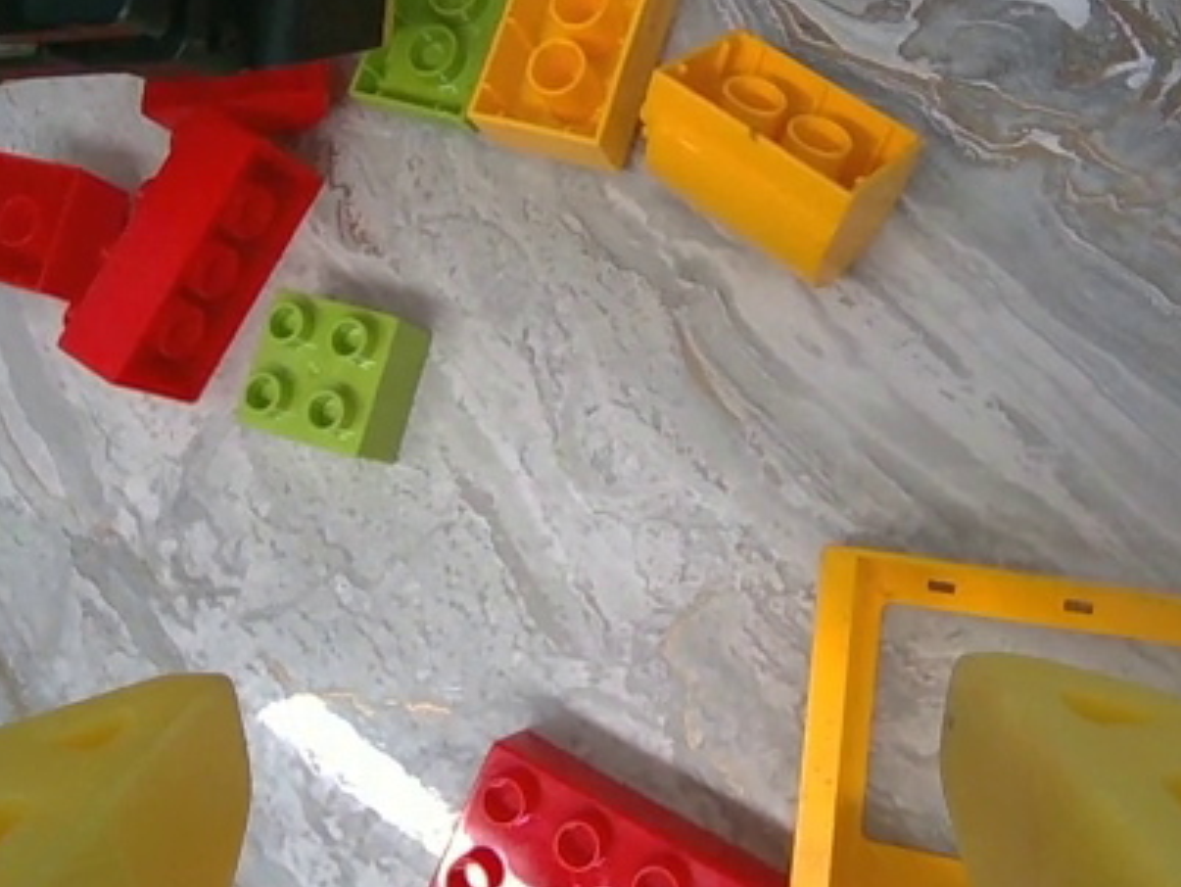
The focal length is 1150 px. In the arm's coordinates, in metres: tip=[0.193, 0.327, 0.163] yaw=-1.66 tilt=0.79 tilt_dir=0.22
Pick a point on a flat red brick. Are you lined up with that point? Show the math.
Flat red brick: at (621, 885)
Where the gripper would land if lowered vertically: (805, 669)
Offset right in the image ≈ -0.034 m
Offset up in the image ≈ -0.037 m
Image right, in the arm's axes = (cos(yaw), sin(yaw)) = (cos(-1.66), sin(-1.66)) = (-0.089, -0.996)
Image up, in the arm's axes = (-sin(yaw), cos(yaw)) = (0.996, -0.089)
Move = offset right × image right + offset up × image up = -0.034 × (-0.089, -0.996) + (-0.037) × (0.996, -0.089) = (-0.034, 0.037) m
New position = tip + move = (0.193, 0.327) + (-0.034, 0.037) = (0.159, 0.364) m
Length of the move = √((-0.034)² + 0.037²) = 0.050 m
Lined up (within 0.02 m)? 0.050 ≥ 0.02, so no
